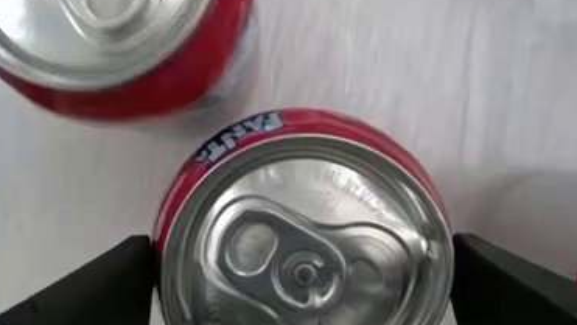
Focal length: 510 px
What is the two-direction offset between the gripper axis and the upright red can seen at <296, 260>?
left 0.002 meters, up 0.007 meters
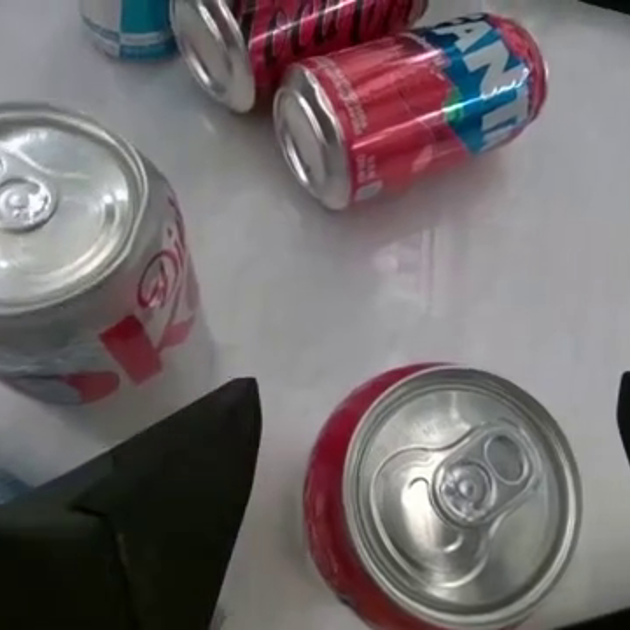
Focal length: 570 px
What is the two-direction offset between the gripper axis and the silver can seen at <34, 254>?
left 0.084 meters, up 0.026 meters
